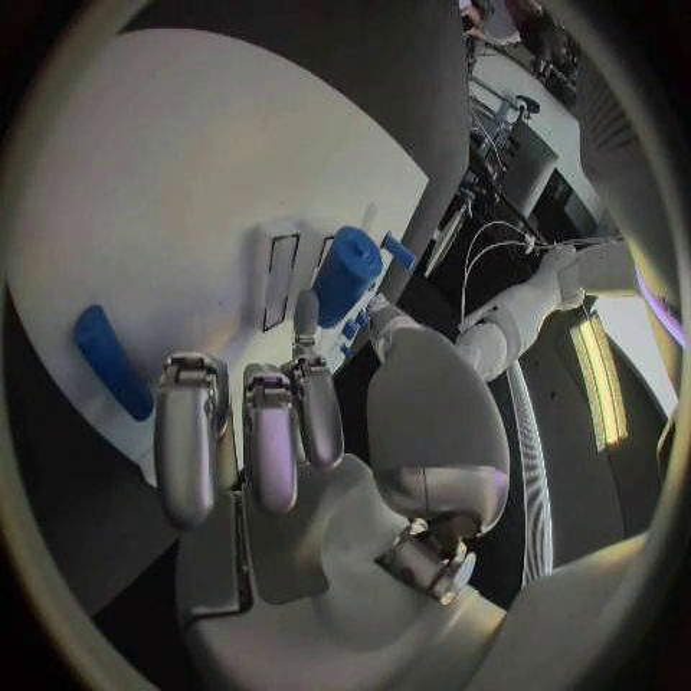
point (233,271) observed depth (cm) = 9.0
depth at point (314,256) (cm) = 11.7
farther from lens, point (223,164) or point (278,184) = point (278,184)
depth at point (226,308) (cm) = 9.9
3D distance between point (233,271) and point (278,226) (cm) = 3.1
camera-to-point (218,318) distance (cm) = 9.7
